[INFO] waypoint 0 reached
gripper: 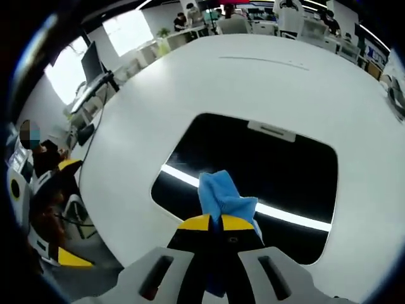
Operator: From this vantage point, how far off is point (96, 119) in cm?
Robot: Estimated at 39.2 cm.
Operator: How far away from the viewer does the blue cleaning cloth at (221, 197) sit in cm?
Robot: 11.5 cm, roughly.
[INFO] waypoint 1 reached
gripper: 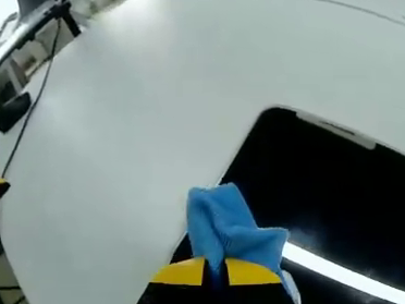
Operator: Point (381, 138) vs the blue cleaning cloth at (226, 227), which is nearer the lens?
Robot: The blue cleaning cloth at (226, 227) is the nearer one.
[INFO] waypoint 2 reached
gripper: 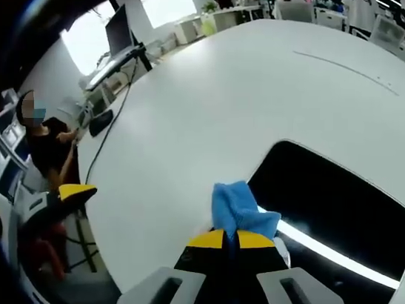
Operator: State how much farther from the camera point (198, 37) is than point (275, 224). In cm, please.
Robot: About 369.7 cm.
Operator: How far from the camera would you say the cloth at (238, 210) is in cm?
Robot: The cloth at (238, 210) sits about 10.7 cm away.
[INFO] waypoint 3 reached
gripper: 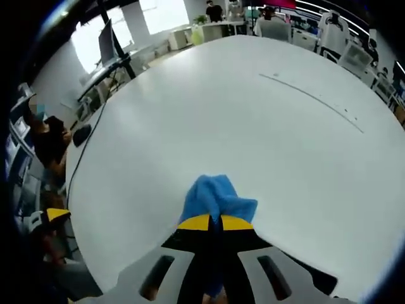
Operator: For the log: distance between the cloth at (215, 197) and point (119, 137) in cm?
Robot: About 24.7 cm apart.
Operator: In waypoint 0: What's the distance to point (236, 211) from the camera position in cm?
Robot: 10.9 cm from the camera.
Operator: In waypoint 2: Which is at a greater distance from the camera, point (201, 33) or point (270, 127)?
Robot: The more distant is point (201, 33).
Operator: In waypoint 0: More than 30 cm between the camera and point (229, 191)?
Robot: no
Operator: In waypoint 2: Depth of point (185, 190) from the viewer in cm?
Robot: I'd say 17.8 cm.
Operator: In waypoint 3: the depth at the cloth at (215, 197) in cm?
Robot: It's about 12.0 cm away.
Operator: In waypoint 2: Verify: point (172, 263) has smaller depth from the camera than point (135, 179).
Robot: yes
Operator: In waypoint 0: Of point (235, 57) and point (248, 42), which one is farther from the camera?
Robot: Point (248, 42) is the farther one.
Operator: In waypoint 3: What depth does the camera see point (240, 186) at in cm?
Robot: 15.0 cm.
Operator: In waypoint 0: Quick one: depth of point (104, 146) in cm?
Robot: 26.7 cm or so.
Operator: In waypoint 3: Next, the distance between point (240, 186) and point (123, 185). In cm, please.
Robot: approx 17.6 cm
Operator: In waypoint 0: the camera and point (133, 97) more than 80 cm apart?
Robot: no
